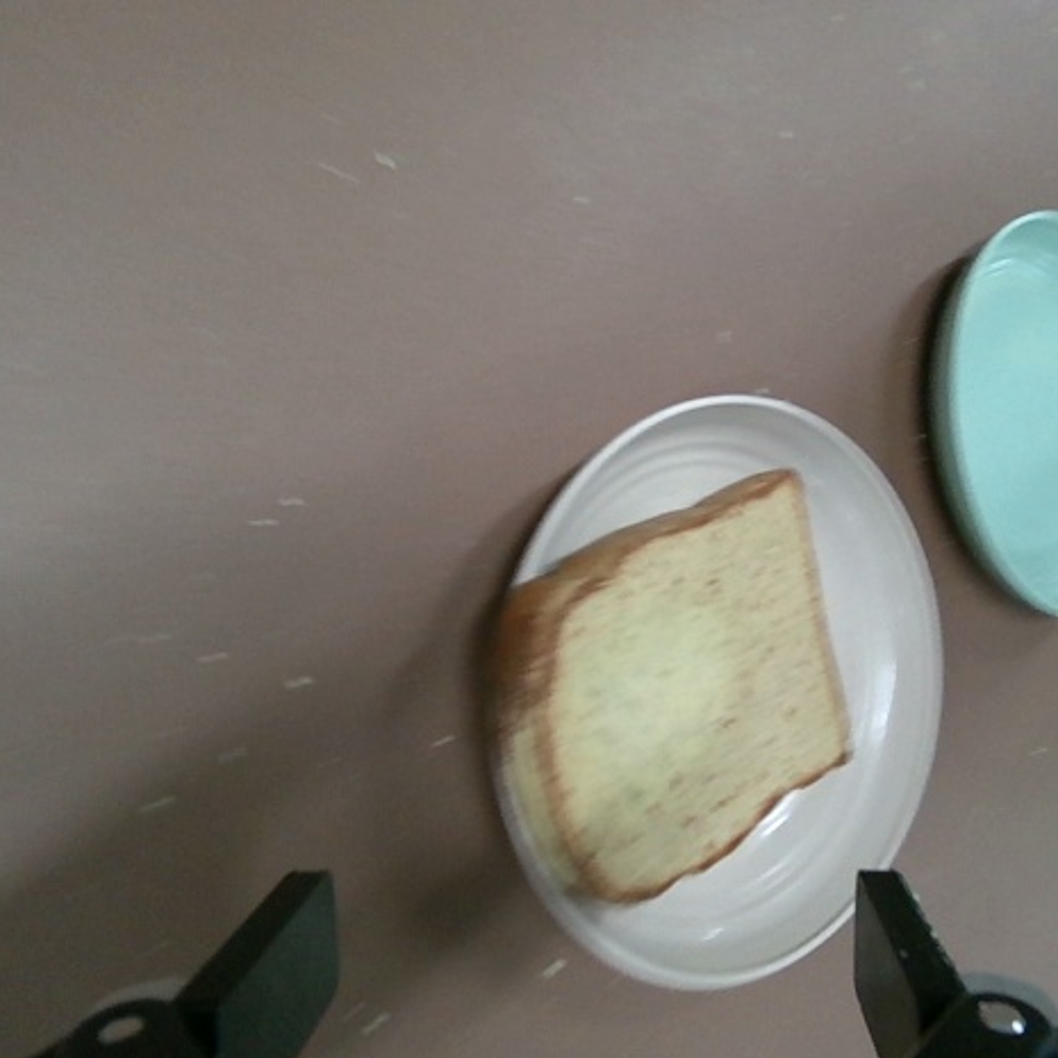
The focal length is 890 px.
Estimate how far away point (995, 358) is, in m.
0.434
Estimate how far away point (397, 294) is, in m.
0.263
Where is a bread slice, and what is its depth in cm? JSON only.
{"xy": [670, 672], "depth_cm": 27.6}
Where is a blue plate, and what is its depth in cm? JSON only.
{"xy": [1052, 419], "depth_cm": 46.5}
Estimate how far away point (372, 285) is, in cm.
25.9
